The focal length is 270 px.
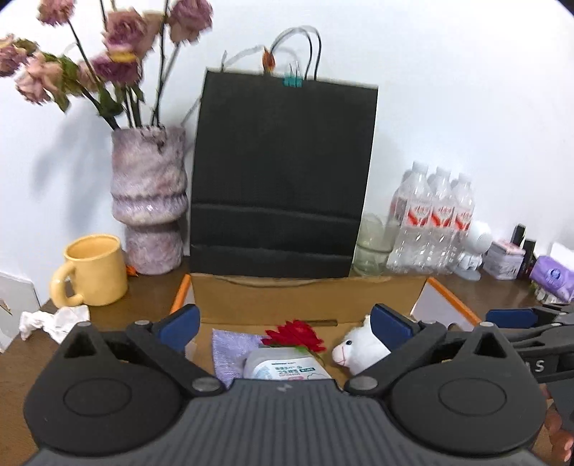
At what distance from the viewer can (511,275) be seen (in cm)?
52.6

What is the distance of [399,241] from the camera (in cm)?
49.6

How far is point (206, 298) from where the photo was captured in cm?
30.9

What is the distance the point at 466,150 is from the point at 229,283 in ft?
1.860

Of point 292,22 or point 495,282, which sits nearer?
point 292,22

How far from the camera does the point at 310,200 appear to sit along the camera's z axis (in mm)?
386

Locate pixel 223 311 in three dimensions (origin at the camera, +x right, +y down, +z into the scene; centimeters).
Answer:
(-7.7, 8.9, 32.0)

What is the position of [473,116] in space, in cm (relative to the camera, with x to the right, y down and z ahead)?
(42.9, -28.3, 45.2)

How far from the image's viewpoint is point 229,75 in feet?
1.061

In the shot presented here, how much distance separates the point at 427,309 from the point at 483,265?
41.7 centimetres

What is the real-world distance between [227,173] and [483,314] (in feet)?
1.660

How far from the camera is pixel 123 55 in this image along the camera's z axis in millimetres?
207

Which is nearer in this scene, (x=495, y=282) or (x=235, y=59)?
(x=235, y=59)

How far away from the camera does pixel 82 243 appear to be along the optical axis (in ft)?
1.104

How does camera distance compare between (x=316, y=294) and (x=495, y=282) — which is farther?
(x=495, y=282)

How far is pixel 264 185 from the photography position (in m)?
0.377

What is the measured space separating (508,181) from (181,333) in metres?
0.783
